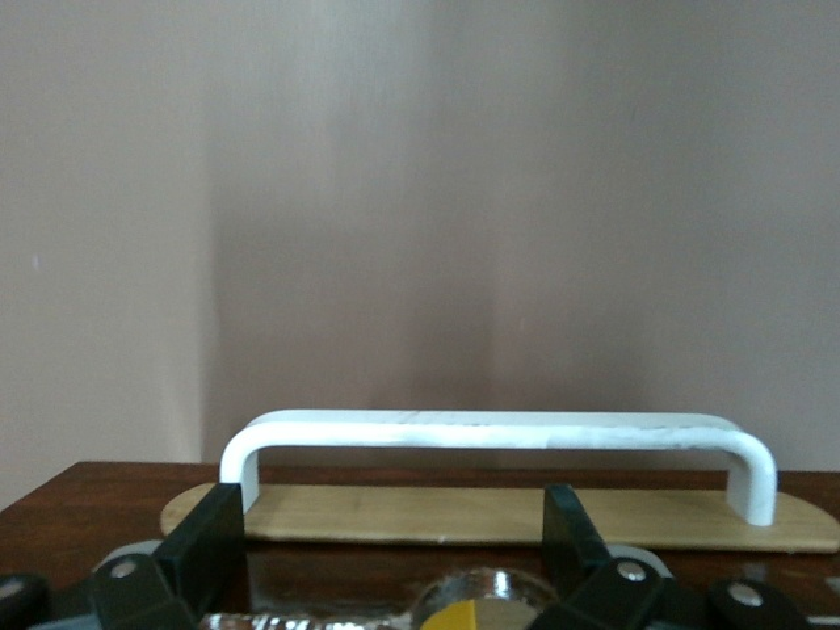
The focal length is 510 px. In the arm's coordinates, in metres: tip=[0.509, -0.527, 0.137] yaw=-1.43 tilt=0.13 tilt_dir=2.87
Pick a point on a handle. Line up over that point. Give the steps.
Handle: at (290, 427)
Where the gripper would land: (419, 374)
Gap right in the picture ≈ -0.035 m
Gap up in the picture ≈ 0.024 m, after correcting for the viewing angle (in raw pixels, the point is below the landing spot)
Picture right, in the arm's axes = (cos(yaw), sin(yaw)) = (cos(-1.43), sin(-1.43)) = (0.140, -0.990)
Picture up, in the arm's axes = (-sin(yaw), cos(yaw)) = (0.990, 0.140)
Move = gap right × picture right + gap up × picture up = -0.035 × (0.140, -0.990) + 0.024 × (0.990, 0.140) = (0.019, 0.038) m
Goal = tip + move = (0.509, -0.527) + (0.019, 0.038) = (0.528, -0.489) m
Distance to move = √(0.019² + 0.038²) = 0.042 m
Lined up to begin with (within 0.02 m)? 0.042 ≥ 0.02, so no
